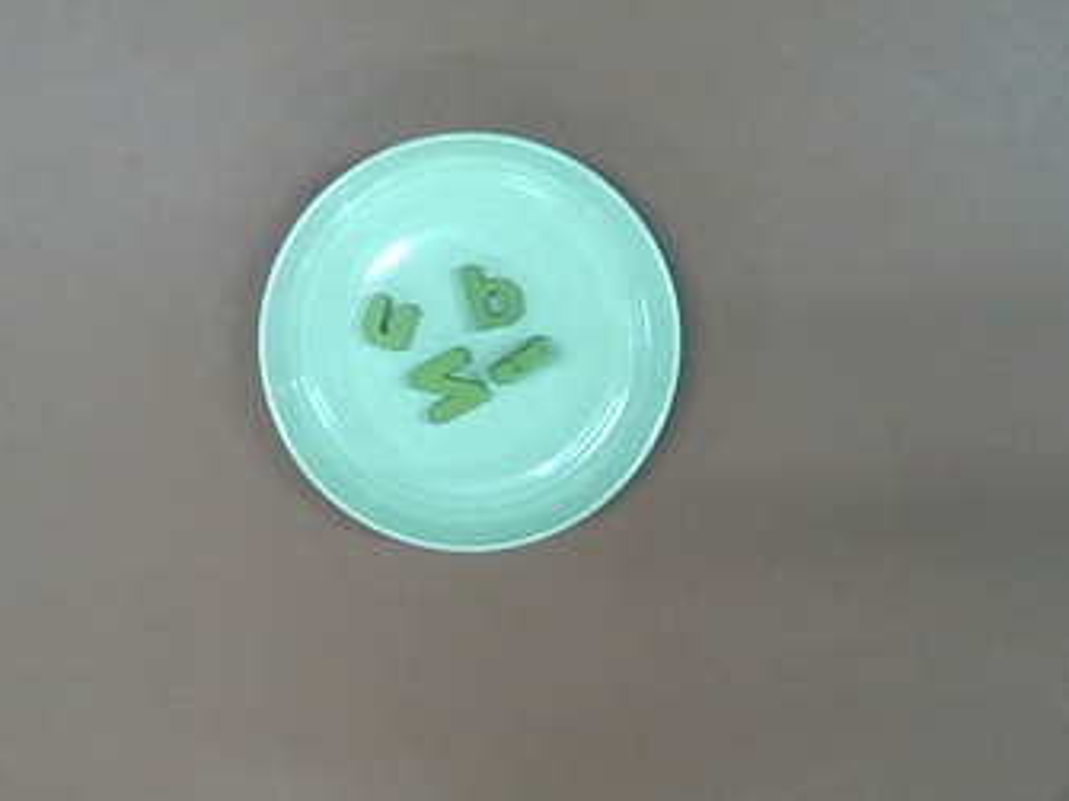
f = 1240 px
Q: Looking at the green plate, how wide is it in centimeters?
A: 20
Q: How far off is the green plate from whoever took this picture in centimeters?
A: 61
